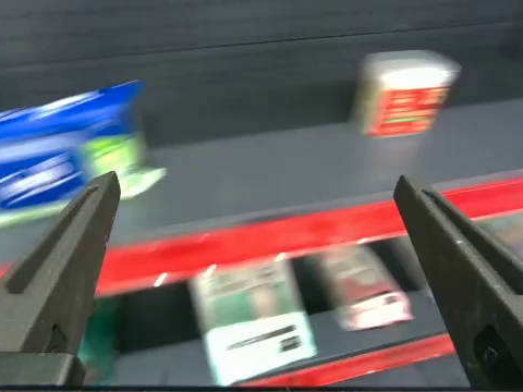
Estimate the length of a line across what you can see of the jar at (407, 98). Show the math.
Physical size ≈ 9.6 cm
Endpoints: (407, 51), (407, 135)
Size in pixels = 135 - 51 = 84 px
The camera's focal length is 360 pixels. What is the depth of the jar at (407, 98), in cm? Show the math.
Distance = focal length · physical size / size in pixels = 360 · 9.6 / 84 = 41.1 cm
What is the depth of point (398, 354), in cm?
67.0
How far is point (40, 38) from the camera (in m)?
0.490
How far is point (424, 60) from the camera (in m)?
0.397
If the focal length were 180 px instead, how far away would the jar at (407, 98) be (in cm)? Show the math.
Distance = focal length · physical size / size in pixels = 180 · 9.6 / 84 = 20.6 cm
